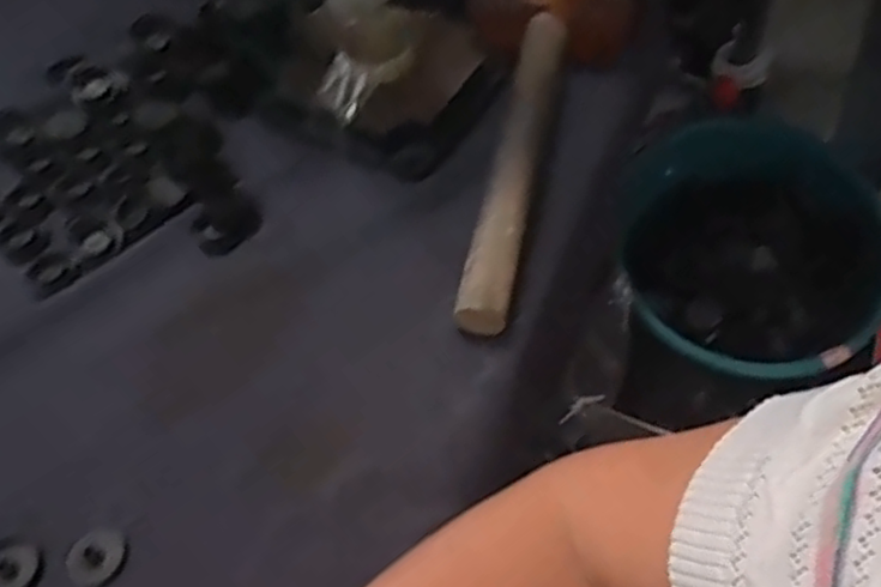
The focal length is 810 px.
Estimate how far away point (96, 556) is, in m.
0.42
